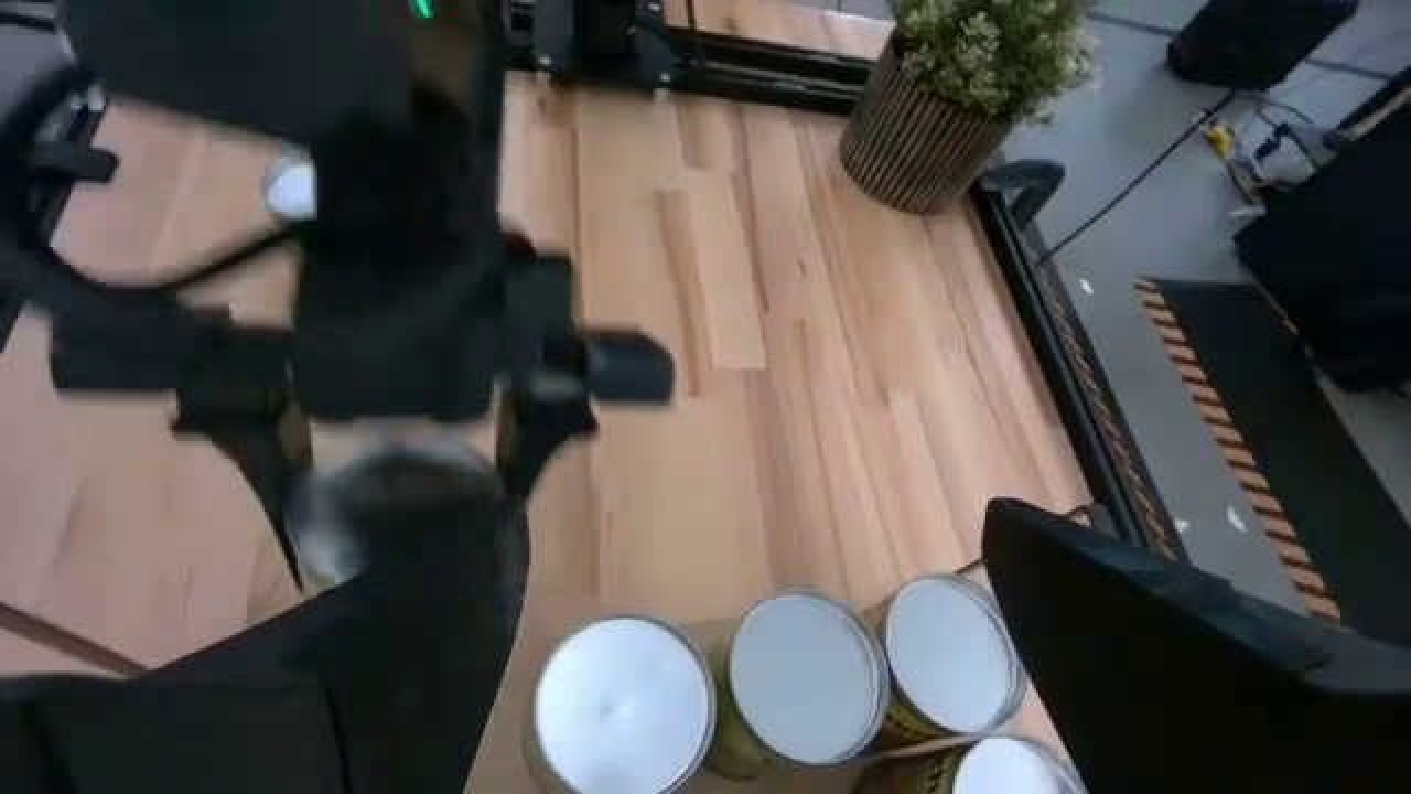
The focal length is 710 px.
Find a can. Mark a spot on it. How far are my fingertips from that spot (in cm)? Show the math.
Where the fingertips would meet: pixel (770, 522), depth ≈ 10.9 cm
Can: pixel (620, 726), depth ≈ 26.0 cm
Forward = object depth − fingertip depth = 26.0 − 10.9 = 15.1 cm
Right of the fingertips ≈ -4.0 cm
Down from the fingertips ≈ 10.1 cm
Distance = √(forward² + right² + down²) = √(15.1² + (-4.0)² + 10.1²) = 18.6 cm
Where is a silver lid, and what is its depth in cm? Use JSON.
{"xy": [953, 658], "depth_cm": 30.6}
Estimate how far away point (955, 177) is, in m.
0.634
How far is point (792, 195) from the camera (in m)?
0.643
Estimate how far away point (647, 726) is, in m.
0.262
